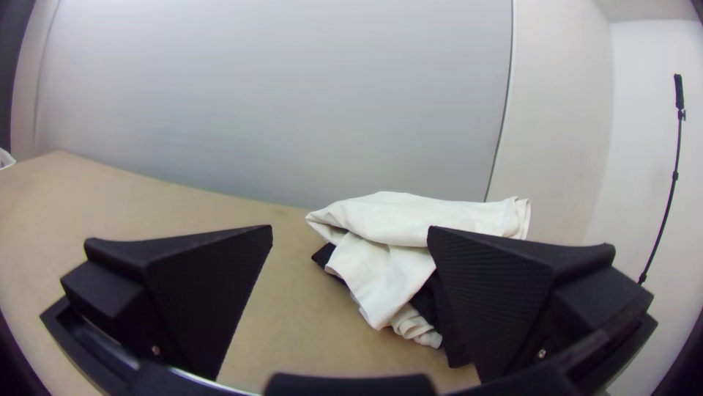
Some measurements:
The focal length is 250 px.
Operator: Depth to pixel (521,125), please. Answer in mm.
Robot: 644
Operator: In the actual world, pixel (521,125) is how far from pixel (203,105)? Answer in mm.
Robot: 900
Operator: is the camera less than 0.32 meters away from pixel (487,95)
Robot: no
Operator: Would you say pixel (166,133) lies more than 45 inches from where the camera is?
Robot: no
